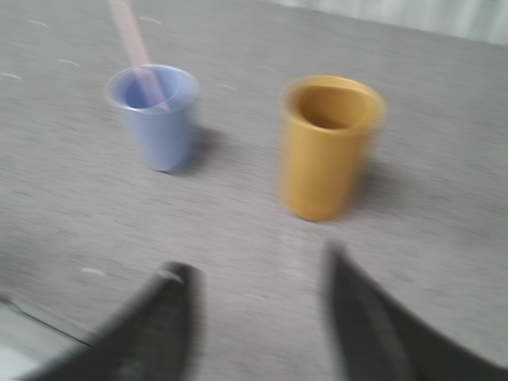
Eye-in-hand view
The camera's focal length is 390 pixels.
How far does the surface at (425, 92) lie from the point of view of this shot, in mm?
567 millimeters
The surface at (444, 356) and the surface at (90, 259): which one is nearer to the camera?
The surface at (444, 356)
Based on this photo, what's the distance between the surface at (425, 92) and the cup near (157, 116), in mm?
392 millimeters
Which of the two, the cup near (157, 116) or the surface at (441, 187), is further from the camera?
The surface at (441, 187)
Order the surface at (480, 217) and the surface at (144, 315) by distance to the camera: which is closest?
The surface at (144, 315)
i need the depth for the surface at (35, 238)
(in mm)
415 millimeters
